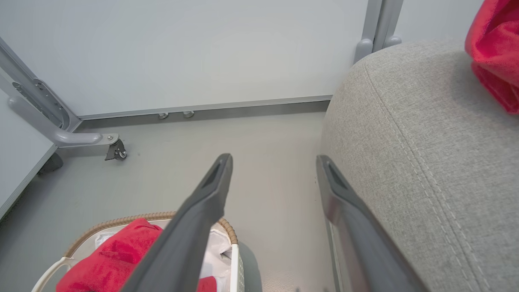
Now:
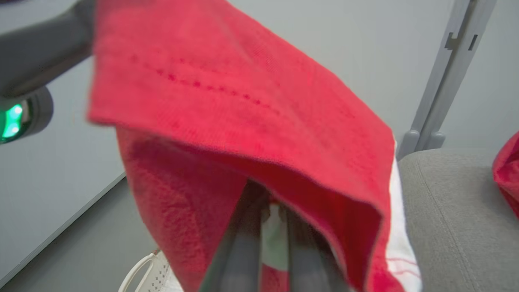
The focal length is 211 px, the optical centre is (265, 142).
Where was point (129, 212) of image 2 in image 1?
[60, 208]
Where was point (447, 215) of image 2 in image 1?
[406, 129]
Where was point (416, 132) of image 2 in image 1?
[368, 41]
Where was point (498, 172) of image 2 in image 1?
[478, 46]
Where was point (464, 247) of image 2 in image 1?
[434, 171]
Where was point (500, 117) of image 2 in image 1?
[460, 3]
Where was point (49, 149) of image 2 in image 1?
out of view
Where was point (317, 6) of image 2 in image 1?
out of view
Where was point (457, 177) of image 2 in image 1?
[417, 73]
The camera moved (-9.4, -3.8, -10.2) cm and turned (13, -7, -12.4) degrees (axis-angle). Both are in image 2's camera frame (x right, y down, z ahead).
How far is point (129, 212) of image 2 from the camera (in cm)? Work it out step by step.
In image 1: (60, 208)
Lens distortion: too large to triangulate
Depth ≈ 70.6 cm
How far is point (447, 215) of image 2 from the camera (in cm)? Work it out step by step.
In image 1: (406, 129)
Lens distortion: small
Without the rotation = (406, 129) rotated by (-13, 7, 12.4) degrees = (446, 216)
Disparity in x = 446 − 447 = -1 px, too small to triangulate
Depth ≈ 26.6 cm
